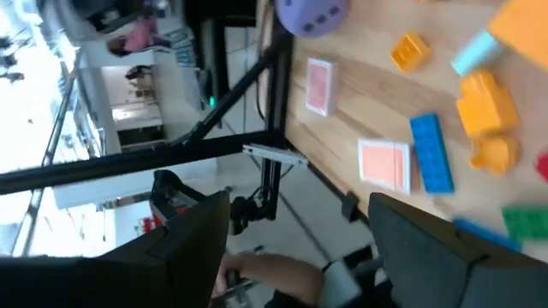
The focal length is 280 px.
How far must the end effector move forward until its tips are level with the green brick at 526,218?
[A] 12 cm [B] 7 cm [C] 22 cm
A
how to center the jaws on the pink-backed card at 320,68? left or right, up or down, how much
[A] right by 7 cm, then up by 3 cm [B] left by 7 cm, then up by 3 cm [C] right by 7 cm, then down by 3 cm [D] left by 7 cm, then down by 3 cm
A
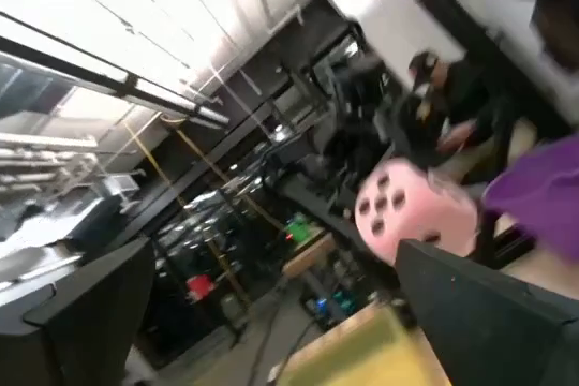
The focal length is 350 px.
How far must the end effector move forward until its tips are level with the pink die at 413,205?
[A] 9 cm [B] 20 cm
B
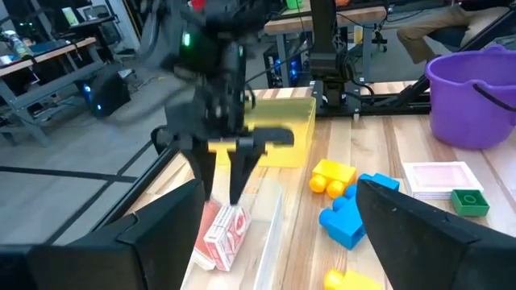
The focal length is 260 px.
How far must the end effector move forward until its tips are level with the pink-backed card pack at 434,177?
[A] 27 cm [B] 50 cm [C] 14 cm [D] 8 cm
A
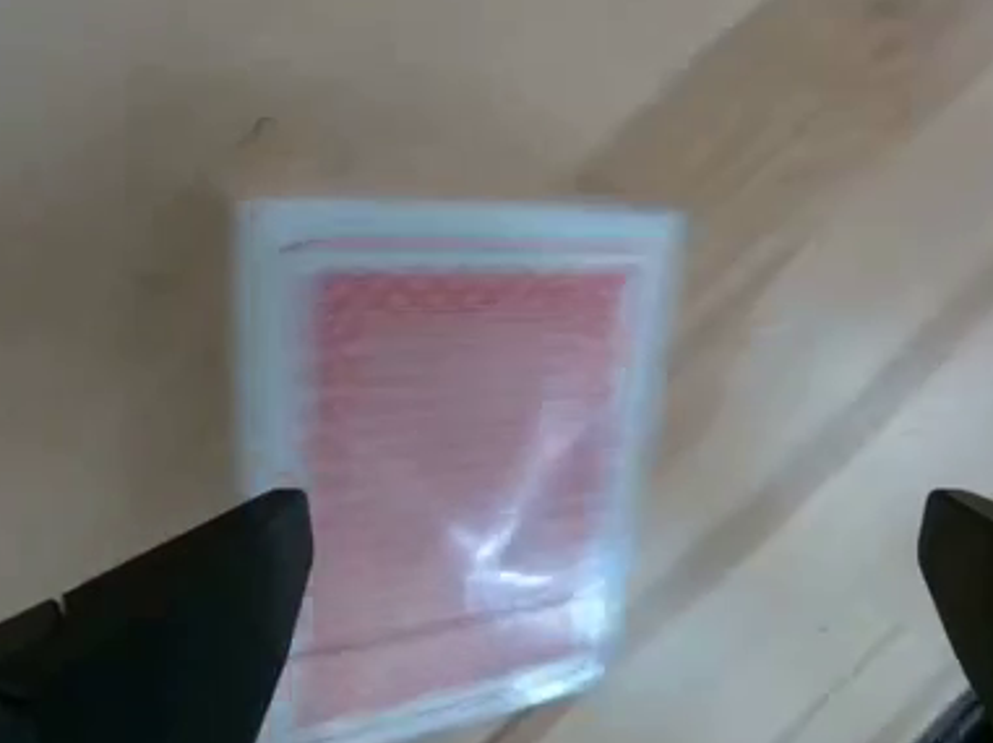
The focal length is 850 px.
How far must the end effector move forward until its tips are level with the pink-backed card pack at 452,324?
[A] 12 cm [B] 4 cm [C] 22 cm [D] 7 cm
B
